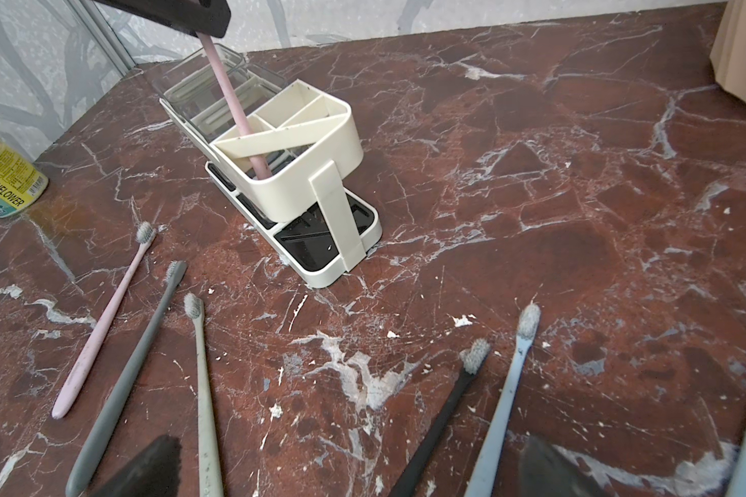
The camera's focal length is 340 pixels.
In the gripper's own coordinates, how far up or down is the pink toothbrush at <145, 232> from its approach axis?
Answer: 5.7cm down
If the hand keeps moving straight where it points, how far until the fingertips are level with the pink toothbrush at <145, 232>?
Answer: 27.6cm
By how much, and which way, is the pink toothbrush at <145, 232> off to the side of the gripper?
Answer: 21.8cm to the left
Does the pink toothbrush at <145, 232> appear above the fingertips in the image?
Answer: yes
